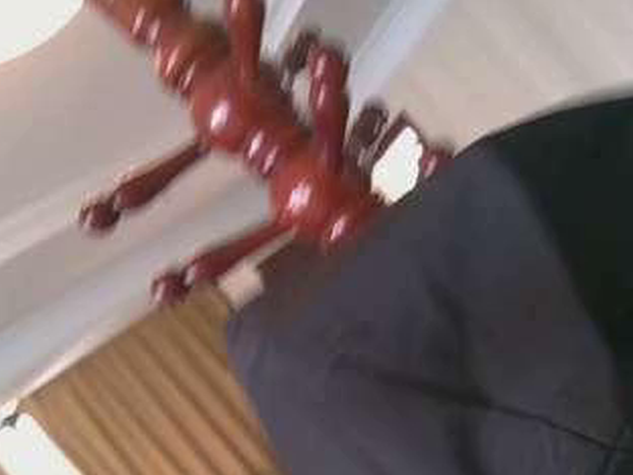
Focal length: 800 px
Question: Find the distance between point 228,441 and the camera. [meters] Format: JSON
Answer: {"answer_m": 4.91}

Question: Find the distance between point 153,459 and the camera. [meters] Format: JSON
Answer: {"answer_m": 4.68}

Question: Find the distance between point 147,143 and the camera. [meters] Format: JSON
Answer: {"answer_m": 3.67}

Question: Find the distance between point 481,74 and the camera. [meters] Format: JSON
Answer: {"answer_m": 4.14}

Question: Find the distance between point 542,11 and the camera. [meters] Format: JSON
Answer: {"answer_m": 3.78}

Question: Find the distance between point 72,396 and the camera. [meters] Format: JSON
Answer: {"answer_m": 4.67}

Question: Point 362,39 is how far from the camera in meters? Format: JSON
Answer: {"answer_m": 4.35}

